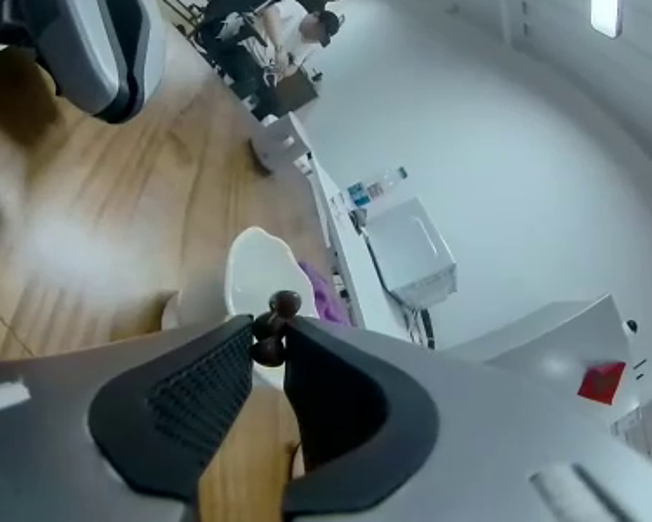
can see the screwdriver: no
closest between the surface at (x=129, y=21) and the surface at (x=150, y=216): the surface at (x=129, y=21)
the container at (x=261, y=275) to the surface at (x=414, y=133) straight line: 2153 mm
